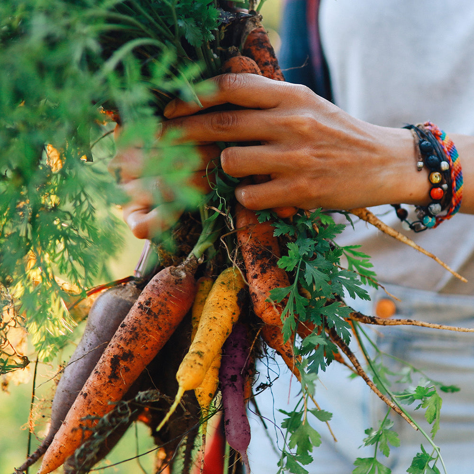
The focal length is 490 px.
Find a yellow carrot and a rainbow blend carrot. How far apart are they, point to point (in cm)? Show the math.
Yellow carrot: pixel (210, 332), depth ≈ 31.4 cm
Rainbow blend carrot: pixel (264, 278), depth ≈ 32.4 cm
Offset across the image ≈ 4.8 cm
Depth offset = 32.4 − 31.4 = 1.0 cm
Distance = √(offset across the image² + depth offset²) = √(4.8² + 1.0²) = 4.9 cm
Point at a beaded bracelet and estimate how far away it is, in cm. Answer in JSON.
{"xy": [438, 177], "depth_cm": 34.1}
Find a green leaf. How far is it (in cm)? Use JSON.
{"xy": [432, 411], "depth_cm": 30.2}
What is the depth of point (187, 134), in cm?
30.9
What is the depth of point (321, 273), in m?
0.296
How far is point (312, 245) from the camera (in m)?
0.308
